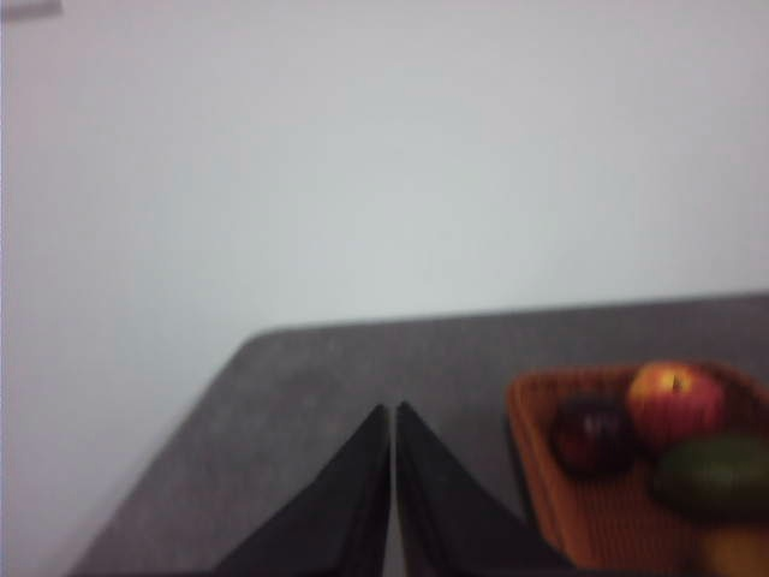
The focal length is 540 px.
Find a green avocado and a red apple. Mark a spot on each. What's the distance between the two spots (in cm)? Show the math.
Green avocado: pixel (711, 477), depth ~ 35.1 cm
Red apple: pixel (674, 402), depth ~ 39.8 cm
Difference in the image plane ~ 3.9 cm
Depth difference = 39.8 - 35.1 = 4.7 cm
Distance = sqrt(difference in the image plane**2 + depth difference**2) = sqrt(3.9**2 + 4.7**2) = 6.1 cm
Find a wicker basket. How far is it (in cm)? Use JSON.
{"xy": [607, 523], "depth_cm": 37.7}
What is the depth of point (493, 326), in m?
0.735
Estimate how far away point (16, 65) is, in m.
0.662
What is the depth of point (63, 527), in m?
0.899
